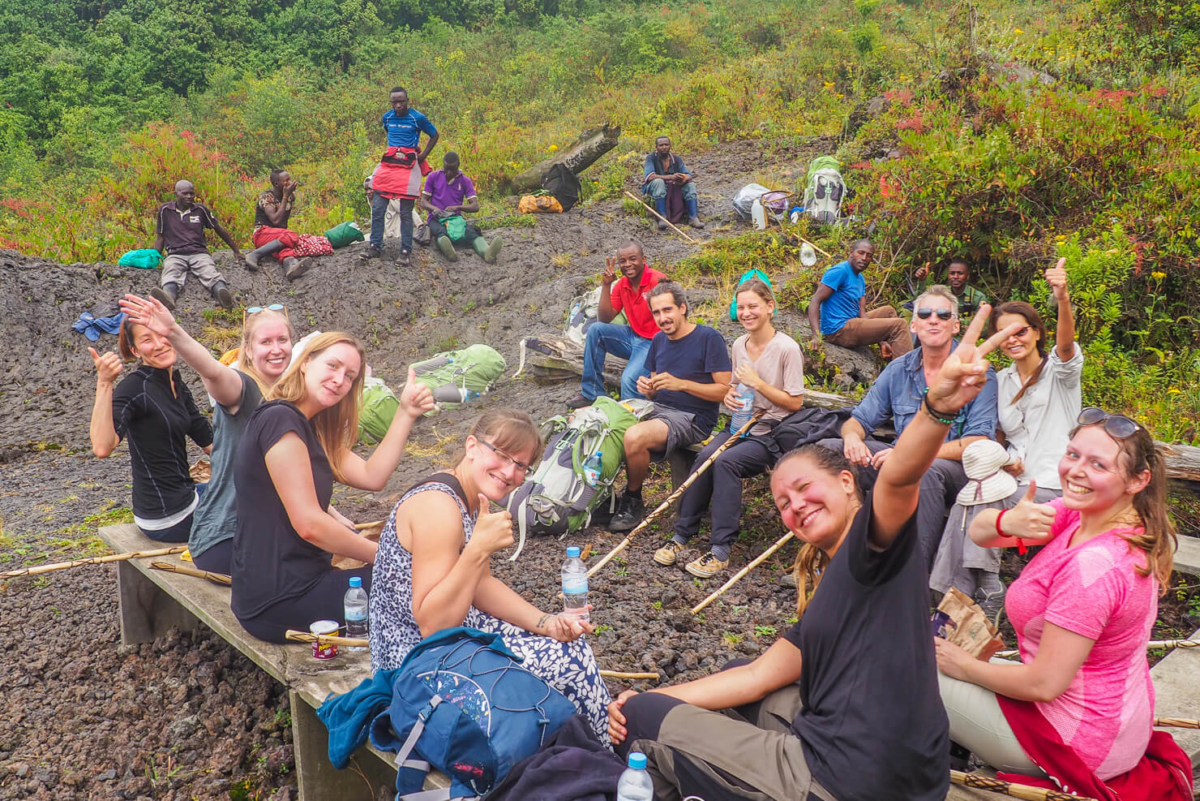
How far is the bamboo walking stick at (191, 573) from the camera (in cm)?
380.4
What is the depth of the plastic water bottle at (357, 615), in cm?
325.2
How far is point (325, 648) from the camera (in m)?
3.125
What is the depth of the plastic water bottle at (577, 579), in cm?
324.2
